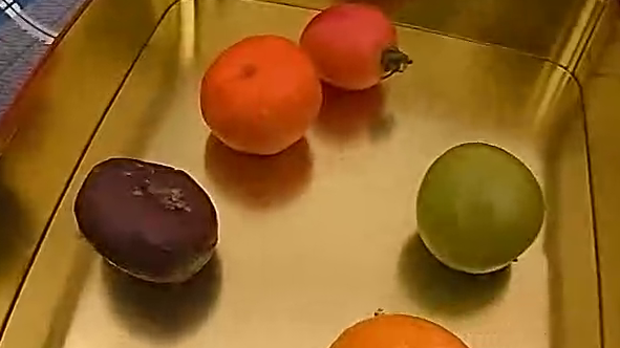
To slide the dark brown fruit @ 146,219 toward the centre of the photo, which side of it should you push on, right or left?
[A] right
[B] left
Answer: B
Would a person facing the camera see the small orange @ 259,94 to the right of the green fruit @ 480,205?
[A] no
[B] yes
Answer: B
If y grows downward from the top of the photo, does the small orange @ 259,94 have a smaller y than the green fruit @ 480,205?
[A] yes
[B] no
Answer: A
Suppose the red fruit @ 353,46 is to be moved into the small orange @ 259,94's column of the photo. Is the needed shift toward the right?
[A] yes
[B] no
Answer: B
The arm must reach the dark brown fruit @ 146,219, starting from the red fruit @ 353,46; which direction across the image is that, right or left?
[A] right
[B] left
Answer: B
